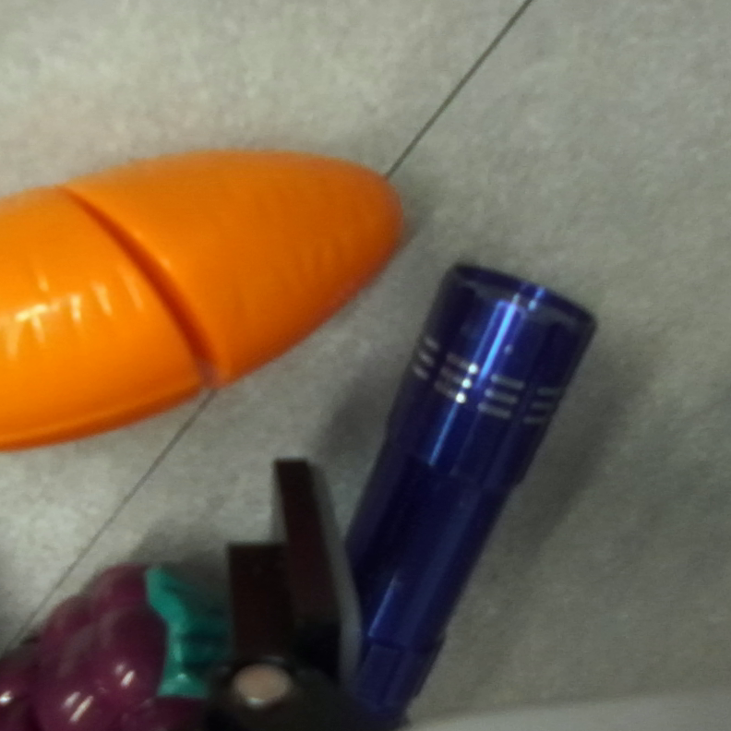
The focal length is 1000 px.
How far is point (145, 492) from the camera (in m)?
0.170
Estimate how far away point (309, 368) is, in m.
0.164
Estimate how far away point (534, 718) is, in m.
0.081
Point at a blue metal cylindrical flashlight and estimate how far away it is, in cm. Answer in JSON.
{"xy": [509, 333], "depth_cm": 14.3}
